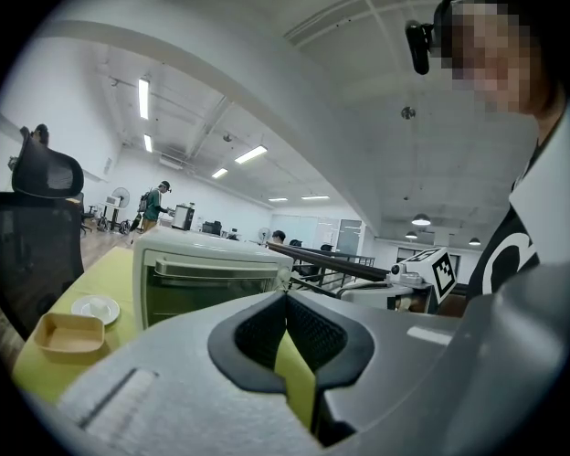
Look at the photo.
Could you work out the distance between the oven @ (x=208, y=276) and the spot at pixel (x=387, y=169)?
About 3.96 m
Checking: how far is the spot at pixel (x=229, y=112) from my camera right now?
About 2.49 m
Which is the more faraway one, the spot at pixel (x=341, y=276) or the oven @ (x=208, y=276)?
The spot at pixel (x=341, y=276)
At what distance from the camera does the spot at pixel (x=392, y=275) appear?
About 0.21 m
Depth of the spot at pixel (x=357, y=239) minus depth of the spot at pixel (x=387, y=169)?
About 2.14 m
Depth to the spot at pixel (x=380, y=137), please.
About 1.98 m
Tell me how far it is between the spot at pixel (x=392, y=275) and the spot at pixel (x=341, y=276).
About 3.26 m
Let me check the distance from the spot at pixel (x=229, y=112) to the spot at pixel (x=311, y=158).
About 2.52 m
